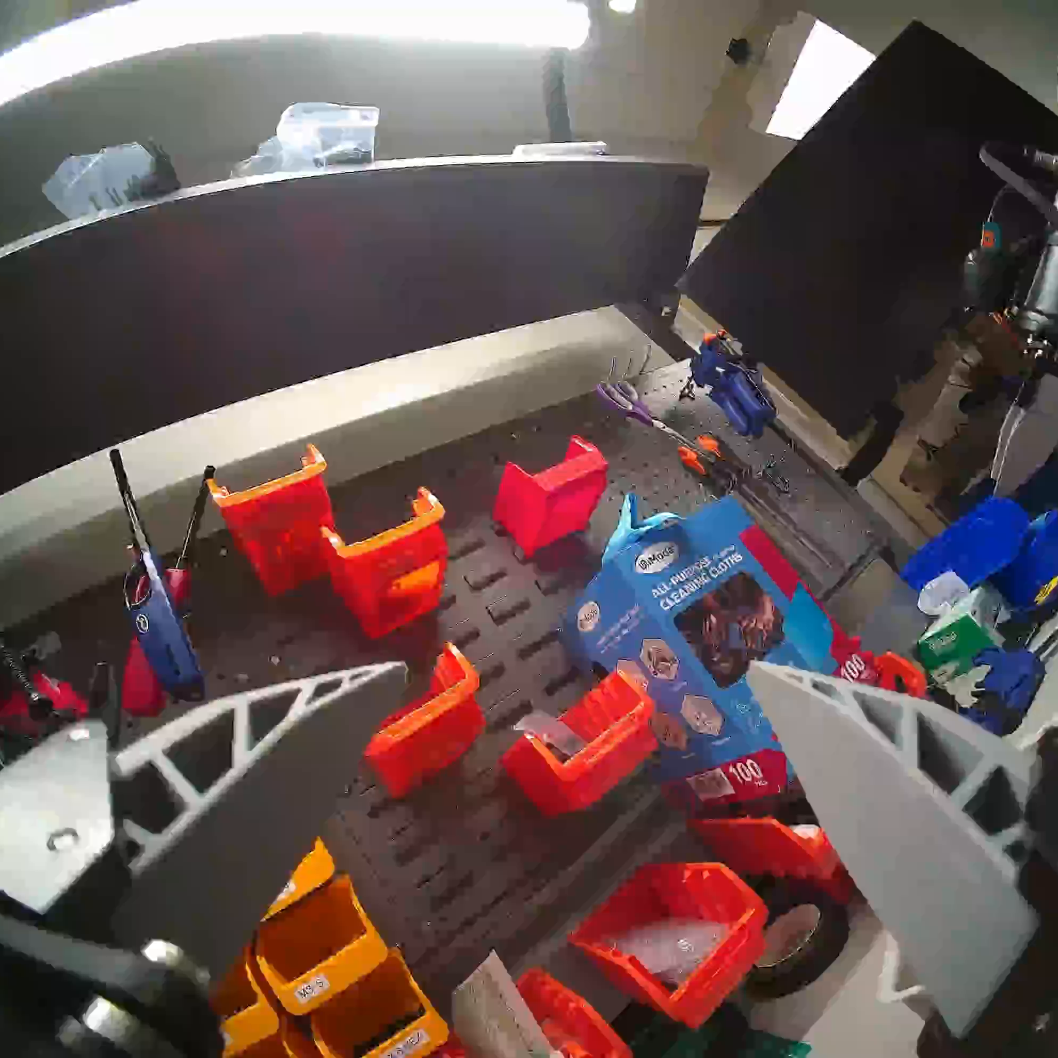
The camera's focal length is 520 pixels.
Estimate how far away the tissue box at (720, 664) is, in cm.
43.3
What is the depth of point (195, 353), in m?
0.561
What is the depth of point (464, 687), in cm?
39.9
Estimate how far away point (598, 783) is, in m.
0.400
